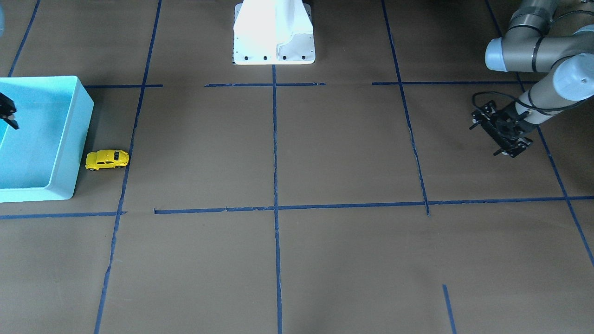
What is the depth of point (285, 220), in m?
0.820
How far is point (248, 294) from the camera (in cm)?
74.7
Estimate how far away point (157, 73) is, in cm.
99.0
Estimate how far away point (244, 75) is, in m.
1.003
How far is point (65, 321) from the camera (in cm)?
70.8
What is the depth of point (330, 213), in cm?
83.4
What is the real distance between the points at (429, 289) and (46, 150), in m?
1.054
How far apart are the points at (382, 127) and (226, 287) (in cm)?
61.5
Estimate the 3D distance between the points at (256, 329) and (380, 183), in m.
0.478
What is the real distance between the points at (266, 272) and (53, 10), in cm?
112.0
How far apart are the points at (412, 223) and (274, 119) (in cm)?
47.9
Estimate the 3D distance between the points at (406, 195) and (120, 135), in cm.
80.6
